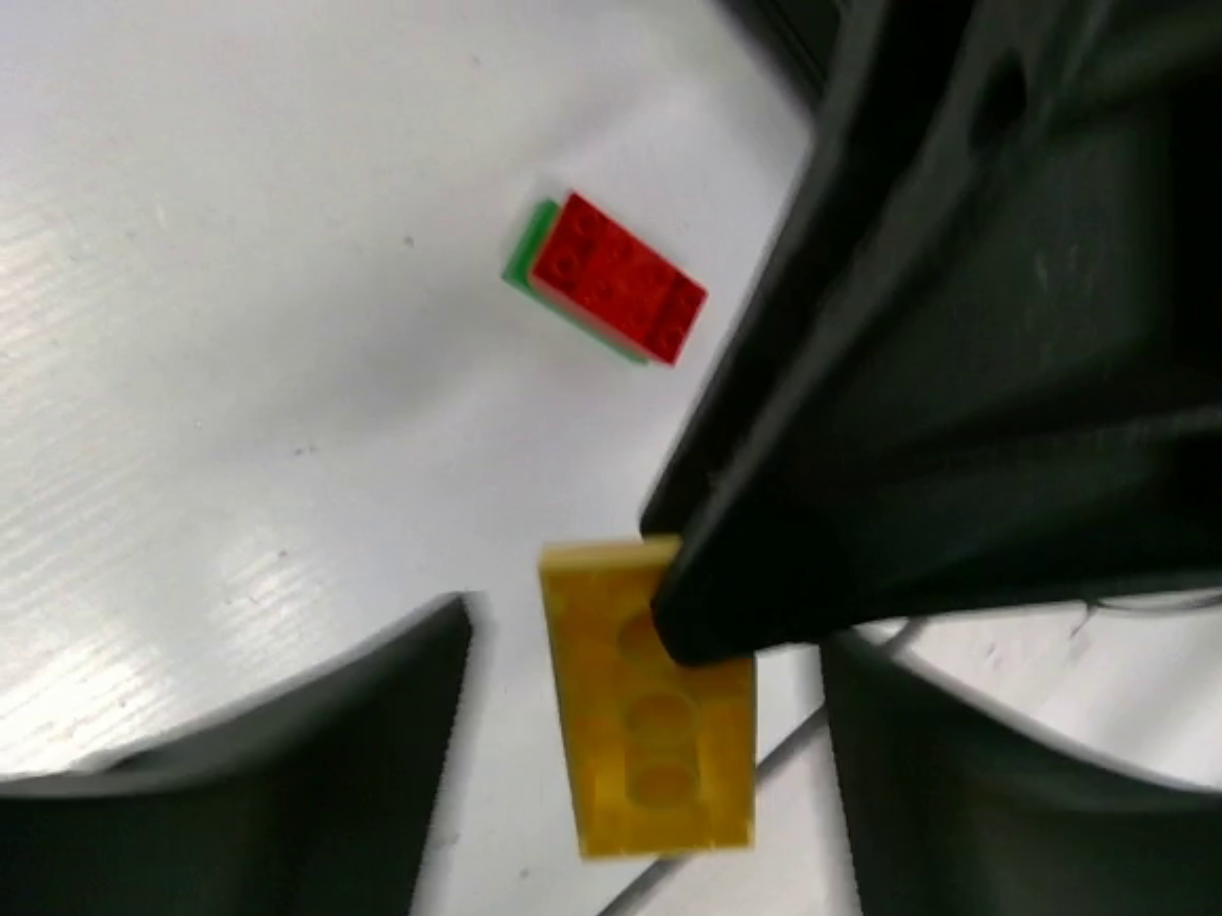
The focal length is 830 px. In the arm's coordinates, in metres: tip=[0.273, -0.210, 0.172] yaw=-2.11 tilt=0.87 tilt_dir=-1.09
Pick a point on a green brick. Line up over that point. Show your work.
Green brick: pixel (522, 250)
Going straight down, the gripper lands at: (639, 610)
Offset right in the picture ≈ 0.042 m (measured parallel to the ground, though from here the point appears left of the landing spot)
Offset up in the picture ≈ 0.083 m
Picture right, in the arm's axes = (cos(yaw), sin(yaw)) = (cos(-2.11), sin(-2.11)) = (-0.513, -0.858)
Picture up, in the arm's axes = (-sin(yaw), cos(yaw)) = (0.858, -0.513)
Move = offset right × picture right + offset up × picture up = 0.042 × (-0.513, -0.858) + 0.083 × (0.858, -0.513) = (0.050, -0.079) m
Goal = tip + move = (0.273, -0.210) + (0.050, -0.079) = (0.323, -0.289) m
Length of the move = √(0.050² + (-0.079)²) = 0.093 m
Lined up already (within 0.02 m)? 0.093 ≥ 0.02, so no
